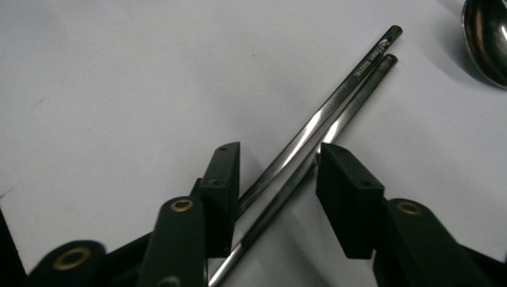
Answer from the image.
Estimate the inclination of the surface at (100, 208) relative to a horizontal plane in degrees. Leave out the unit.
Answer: 0
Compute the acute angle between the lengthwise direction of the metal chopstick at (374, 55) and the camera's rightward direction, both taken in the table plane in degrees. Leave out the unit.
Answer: 49
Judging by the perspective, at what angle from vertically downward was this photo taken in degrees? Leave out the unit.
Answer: 21
